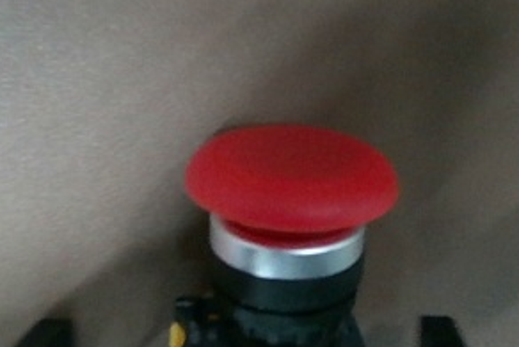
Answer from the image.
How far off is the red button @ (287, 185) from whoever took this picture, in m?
0.12 m
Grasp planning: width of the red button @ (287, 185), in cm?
4 cm
